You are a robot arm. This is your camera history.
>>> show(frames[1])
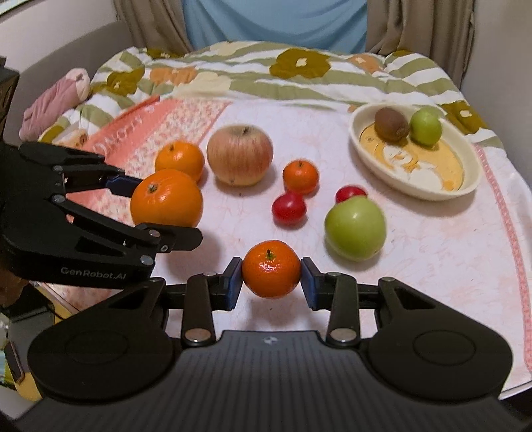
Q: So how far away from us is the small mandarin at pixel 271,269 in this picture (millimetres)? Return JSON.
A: {"answer_mm": 124}
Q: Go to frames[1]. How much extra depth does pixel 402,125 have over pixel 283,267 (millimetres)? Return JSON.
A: {"answer_mm": 162}
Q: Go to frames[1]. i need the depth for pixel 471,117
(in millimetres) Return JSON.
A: {"answer_mm": 630}
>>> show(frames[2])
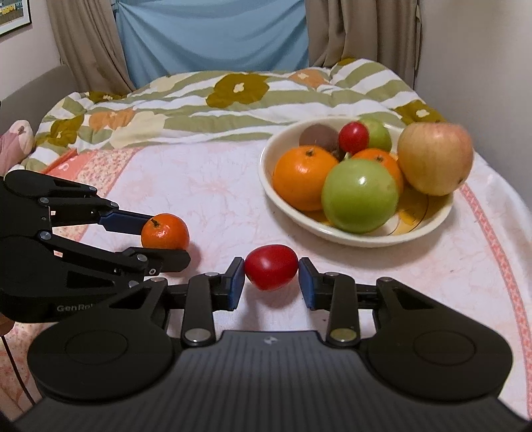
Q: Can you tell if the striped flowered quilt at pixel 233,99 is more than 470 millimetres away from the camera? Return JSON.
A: {"answer": true}
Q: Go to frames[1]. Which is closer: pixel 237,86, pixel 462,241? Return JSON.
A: {"answer": "pixel 462,241"}
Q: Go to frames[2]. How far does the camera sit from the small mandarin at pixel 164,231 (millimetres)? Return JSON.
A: {"answer_mm": 167}
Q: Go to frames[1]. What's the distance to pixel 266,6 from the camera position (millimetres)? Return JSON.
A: {"answer_mm": 1127}
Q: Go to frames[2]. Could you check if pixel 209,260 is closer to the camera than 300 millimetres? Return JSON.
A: {"answer": true}
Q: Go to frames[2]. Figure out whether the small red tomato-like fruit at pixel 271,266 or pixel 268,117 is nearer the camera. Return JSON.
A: {"answer": "small red tomato-like fruit at pixel 271,266"}
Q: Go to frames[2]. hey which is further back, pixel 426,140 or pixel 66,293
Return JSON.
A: {"answer": "pixel 426,140"}
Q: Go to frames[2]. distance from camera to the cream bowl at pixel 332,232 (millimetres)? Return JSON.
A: {"answer_mm": 168}
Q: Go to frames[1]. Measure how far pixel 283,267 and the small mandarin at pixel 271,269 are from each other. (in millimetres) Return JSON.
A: {"answer_mm": 6}
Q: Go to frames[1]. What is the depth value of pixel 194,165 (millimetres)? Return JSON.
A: {"answer_mm": 264}
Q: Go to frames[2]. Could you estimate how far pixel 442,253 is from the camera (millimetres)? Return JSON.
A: {"answer_mm": 180}
